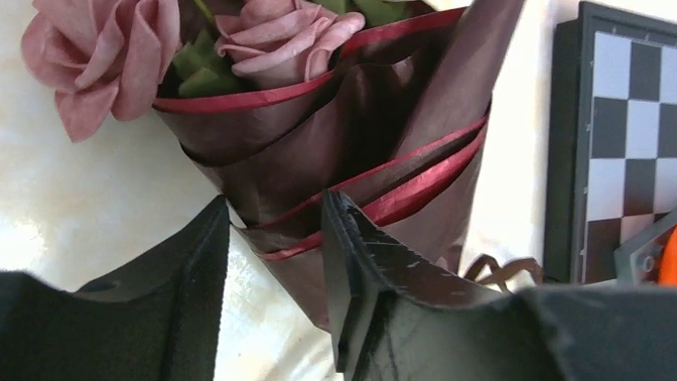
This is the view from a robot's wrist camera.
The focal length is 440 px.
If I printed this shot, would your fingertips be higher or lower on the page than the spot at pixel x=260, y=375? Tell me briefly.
The fingertips are higher in the shot.
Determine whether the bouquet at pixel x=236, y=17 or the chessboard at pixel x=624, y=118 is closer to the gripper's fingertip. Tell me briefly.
The nearer one: the bouquet.
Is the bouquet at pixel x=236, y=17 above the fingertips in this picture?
Yes.
